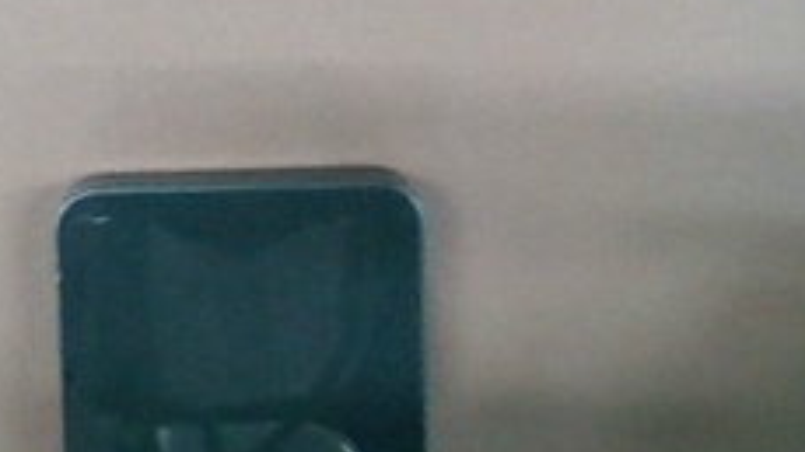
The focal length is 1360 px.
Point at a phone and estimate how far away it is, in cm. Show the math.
Pixel: (246, 380)
Opposite edges: (59, 386), (426, 376)
Span in the image = √((426 - 59)² + (386 - 376)²) = 367 px
Physical span ≈ 7.5 cm
Depth = focal length × physical span / span in the image = 1360 × 7.5 / 367 = 27.8 cm
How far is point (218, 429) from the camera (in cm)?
27.8
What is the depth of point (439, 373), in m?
0.29
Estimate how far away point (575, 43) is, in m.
0.28
